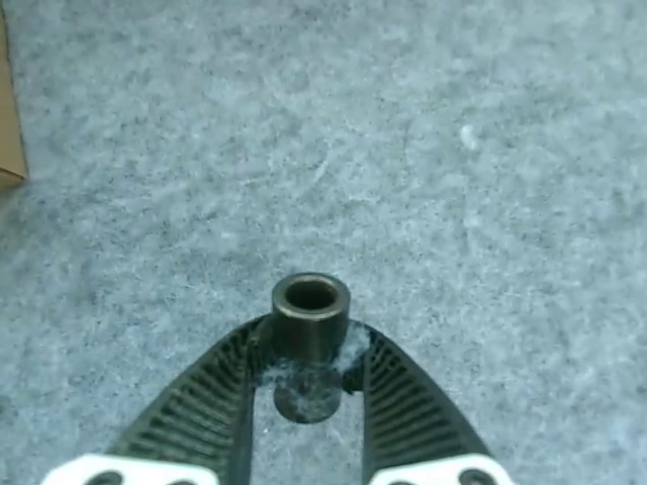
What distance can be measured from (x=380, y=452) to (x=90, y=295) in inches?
5.50

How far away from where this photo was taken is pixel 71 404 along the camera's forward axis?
0.171 metres

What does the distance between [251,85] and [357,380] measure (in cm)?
12.3

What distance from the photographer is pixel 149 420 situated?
8.4 centimetres

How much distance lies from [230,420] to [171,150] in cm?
12.4

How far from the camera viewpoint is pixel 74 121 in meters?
0.190

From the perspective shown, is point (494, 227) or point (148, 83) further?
point (148, 83)

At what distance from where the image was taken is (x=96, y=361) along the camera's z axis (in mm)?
172

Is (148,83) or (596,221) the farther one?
(148,83)

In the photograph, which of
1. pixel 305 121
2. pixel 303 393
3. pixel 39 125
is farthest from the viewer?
pixel 39 125

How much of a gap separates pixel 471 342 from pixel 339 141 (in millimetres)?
84

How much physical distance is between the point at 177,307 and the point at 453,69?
0.133 meters

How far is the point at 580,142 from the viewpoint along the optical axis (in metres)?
0.154

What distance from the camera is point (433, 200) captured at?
0.159 metres

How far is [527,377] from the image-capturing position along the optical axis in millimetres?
146

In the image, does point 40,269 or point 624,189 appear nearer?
point 624,189

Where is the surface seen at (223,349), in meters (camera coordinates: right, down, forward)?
(-0.026, 0.025, 0.107)

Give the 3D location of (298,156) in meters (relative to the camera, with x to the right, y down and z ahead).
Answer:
(-0.014, -0.032, 0.170)

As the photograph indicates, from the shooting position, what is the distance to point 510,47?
0.533ft

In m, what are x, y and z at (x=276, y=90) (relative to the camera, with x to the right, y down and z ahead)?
(-0.023, -0.059, 0.176)

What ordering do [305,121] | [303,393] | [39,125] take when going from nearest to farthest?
[303,393]
[305,121]
[39,125]

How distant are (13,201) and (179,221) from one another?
76 millimetres

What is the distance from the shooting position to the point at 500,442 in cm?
14.4
